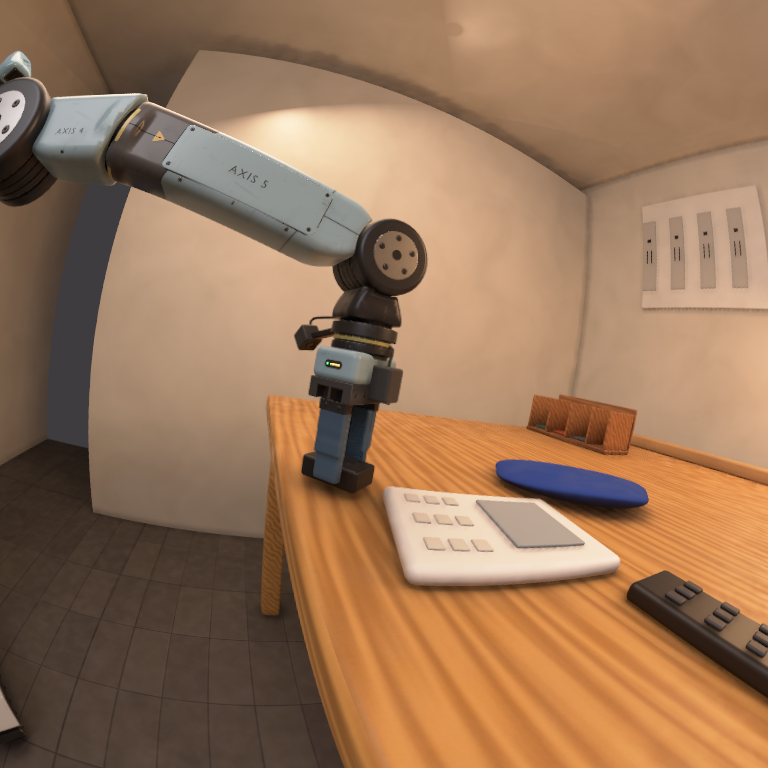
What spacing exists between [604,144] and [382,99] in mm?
1281

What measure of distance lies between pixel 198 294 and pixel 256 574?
44.29 inches

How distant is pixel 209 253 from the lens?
4.006ft

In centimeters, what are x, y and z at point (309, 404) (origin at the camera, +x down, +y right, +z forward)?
(5.4, -19.6, 90.5)

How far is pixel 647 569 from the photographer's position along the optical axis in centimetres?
23.4

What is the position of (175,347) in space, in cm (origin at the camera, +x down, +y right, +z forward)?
(-14.6, -83.4, 122.2)

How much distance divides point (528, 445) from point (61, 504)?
1.934m

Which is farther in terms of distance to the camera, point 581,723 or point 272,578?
point 272,578

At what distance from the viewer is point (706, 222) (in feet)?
3.601

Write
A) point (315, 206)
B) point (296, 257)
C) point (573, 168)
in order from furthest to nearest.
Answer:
point (573, 168), point (296, 257), point (315, 206)

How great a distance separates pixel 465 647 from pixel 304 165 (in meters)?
1.637

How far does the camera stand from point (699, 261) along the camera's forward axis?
117.1 centimetres

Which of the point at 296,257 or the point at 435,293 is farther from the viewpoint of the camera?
the point at 435,293

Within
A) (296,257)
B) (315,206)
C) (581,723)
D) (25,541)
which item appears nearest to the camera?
(581,723)

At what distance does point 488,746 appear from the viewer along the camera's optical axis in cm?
8.3

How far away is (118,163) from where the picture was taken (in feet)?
0.655

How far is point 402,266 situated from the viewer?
328 millimetres

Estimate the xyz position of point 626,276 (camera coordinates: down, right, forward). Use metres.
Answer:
(-0.632, 1.425, 1.643)

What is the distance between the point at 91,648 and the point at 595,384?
8.338ft

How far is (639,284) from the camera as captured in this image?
5.106ft

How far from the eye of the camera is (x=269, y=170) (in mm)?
260

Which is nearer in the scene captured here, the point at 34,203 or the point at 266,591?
the point at 266,591

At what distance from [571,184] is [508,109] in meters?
0.844
